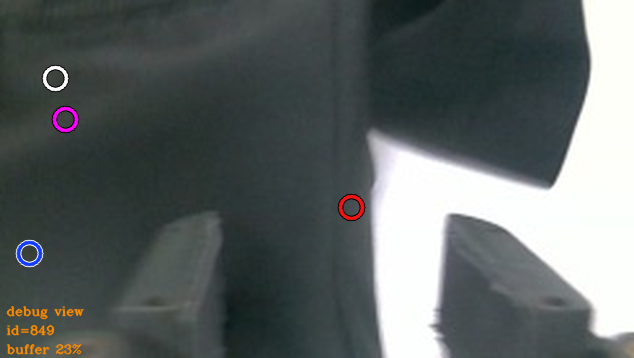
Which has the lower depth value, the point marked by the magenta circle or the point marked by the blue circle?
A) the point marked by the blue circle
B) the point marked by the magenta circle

A)

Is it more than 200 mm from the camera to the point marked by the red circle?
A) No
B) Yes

A)

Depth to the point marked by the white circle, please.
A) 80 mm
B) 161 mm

B)

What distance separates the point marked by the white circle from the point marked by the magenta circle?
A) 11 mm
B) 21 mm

B)

